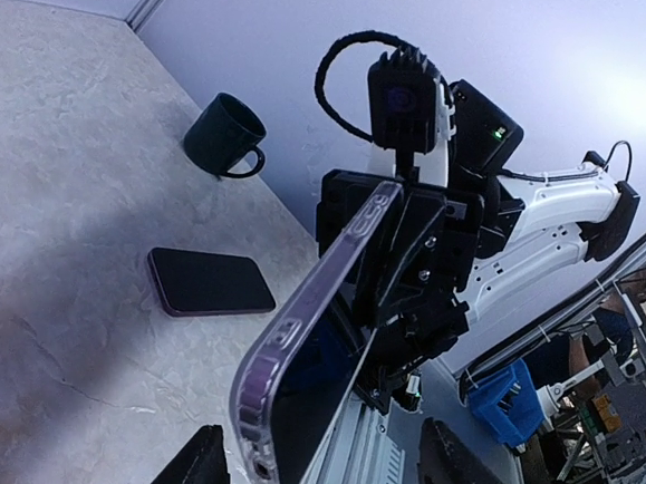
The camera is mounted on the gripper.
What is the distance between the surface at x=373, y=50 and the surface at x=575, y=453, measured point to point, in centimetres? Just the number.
399.2
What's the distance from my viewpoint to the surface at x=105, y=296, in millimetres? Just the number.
274
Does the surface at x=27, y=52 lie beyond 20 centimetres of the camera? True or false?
True.
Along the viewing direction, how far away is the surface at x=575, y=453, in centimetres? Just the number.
285.6
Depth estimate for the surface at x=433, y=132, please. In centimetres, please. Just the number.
19.3
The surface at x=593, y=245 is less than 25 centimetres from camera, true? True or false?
False.
